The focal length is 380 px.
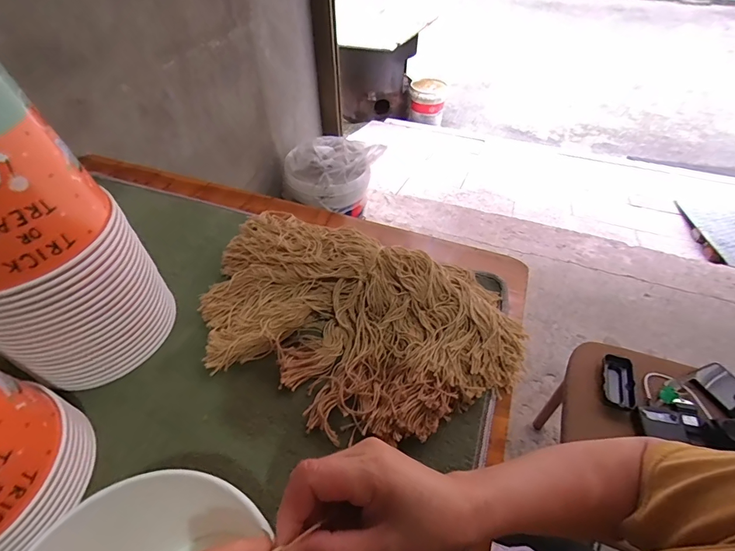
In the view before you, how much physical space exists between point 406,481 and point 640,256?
170.9 centimetres

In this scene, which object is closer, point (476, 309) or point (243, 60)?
point (476, 309)

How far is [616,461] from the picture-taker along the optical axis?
12.14 inches

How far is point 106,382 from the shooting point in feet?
1.39

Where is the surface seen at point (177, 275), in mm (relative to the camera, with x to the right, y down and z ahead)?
(-264, 0, 529)

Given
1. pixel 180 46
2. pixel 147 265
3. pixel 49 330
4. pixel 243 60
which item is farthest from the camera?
pixel 243 60

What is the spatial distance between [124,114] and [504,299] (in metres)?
0.86

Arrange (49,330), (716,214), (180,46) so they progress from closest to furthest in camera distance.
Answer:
(49,330) → (180,46) → (716,214)

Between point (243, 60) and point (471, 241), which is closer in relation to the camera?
point (243, 60)

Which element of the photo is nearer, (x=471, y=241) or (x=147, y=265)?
(x=147, y=265)

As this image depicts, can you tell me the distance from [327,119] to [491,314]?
1435 millimetres

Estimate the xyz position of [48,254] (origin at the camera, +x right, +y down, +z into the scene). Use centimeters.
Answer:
(-26.7, -1.8, 31.9)

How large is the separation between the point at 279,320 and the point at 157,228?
0.30 metres

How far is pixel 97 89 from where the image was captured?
0.76m

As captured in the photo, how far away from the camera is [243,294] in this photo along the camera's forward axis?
1.541 feet

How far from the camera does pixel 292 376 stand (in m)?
0.42

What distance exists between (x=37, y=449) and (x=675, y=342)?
62.81 inches

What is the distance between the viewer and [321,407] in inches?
15.61

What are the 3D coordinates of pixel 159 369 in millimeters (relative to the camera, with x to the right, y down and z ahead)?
(-237, 108, 434)

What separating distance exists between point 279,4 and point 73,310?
4.089 ft

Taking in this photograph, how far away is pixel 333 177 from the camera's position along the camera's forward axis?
4.119 ft

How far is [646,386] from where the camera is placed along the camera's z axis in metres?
0.74

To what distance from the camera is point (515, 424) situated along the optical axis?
1.10 m
